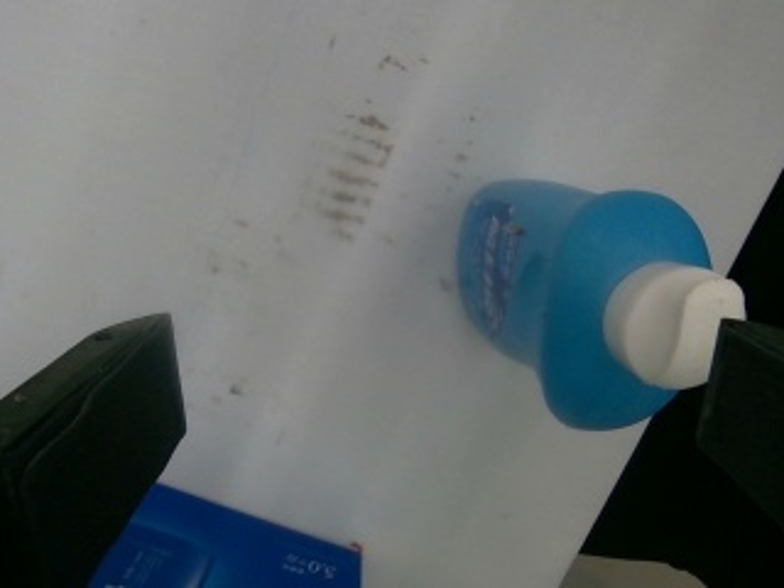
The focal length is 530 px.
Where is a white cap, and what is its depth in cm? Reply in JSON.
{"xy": [672, 300], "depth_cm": 13.1}
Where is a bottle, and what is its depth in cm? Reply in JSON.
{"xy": [596, 297], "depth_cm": 15.3}
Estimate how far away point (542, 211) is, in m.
0.195
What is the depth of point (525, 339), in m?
0.194
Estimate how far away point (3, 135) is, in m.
0.295
